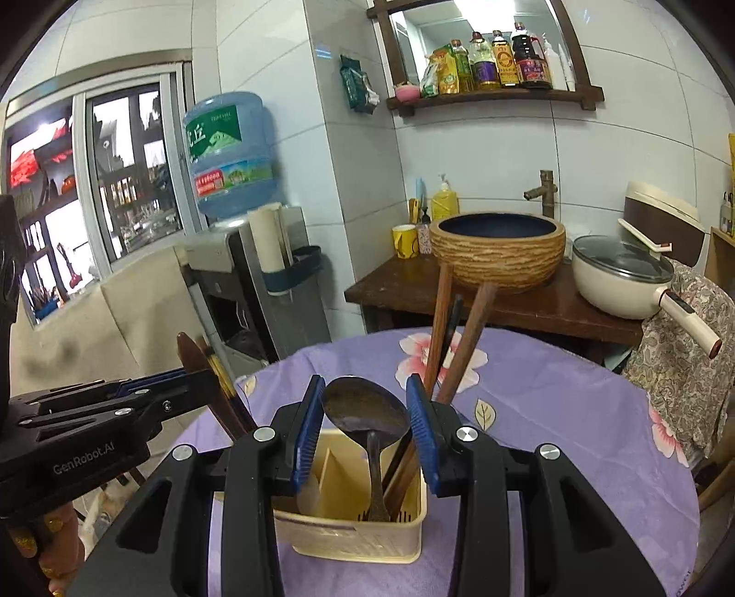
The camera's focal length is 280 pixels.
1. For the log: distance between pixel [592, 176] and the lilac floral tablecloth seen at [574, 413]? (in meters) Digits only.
0.805
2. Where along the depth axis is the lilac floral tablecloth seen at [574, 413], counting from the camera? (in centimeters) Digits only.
28.7
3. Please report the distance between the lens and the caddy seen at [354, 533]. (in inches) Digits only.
5.2
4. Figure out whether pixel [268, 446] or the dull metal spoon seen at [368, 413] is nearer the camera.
pixel [268, 446]
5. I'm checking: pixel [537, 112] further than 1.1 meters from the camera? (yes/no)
no
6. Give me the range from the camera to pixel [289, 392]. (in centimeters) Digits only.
44.1
